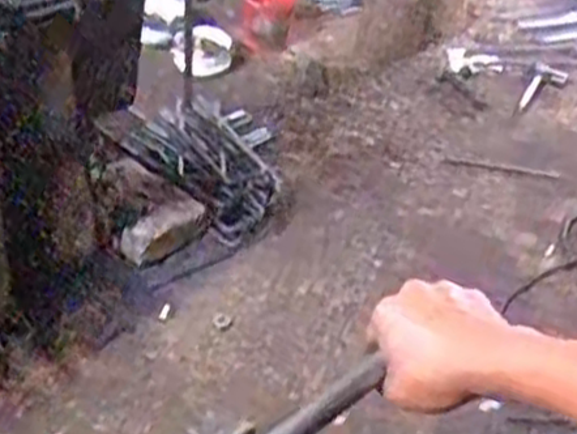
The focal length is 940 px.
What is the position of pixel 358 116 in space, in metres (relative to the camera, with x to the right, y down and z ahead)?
(0.190, -0.272, 2.553)

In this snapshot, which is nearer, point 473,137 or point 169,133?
point 169,133

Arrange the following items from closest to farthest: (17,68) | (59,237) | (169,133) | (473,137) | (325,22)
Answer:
(17,68)
(59,237)
(169,133)
(473,137)
(325,22)

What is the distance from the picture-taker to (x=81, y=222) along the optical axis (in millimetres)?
1922

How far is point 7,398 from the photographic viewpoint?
1720 mm

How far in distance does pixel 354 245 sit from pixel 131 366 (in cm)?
57.7

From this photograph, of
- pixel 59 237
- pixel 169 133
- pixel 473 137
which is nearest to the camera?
pixel 59 237

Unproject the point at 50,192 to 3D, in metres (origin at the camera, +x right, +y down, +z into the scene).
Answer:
(-0.473, -0.048, 1.866)

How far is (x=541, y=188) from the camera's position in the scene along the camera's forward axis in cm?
238.0

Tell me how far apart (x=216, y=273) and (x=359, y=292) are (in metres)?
0.309

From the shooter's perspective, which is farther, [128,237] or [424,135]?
[424,135]

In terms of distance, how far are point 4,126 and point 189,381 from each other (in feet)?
1.933

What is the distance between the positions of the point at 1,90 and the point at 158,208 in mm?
488

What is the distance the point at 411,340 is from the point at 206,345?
130.3 cm

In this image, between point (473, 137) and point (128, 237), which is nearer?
point (128, 237)

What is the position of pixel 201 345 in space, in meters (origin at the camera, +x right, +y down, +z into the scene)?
(-0.172, 0.255, 1.866)

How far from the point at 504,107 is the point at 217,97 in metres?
0.811

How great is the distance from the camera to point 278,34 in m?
2.809

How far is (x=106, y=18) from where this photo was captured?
1768mm

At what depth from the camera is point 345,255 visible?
2.085m

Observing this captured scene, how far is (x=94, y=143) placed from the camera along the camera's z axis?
6.296 feet

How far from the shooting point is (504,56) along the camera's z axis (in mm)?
2751

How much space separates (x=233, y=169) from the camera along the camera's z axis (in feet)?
7.293
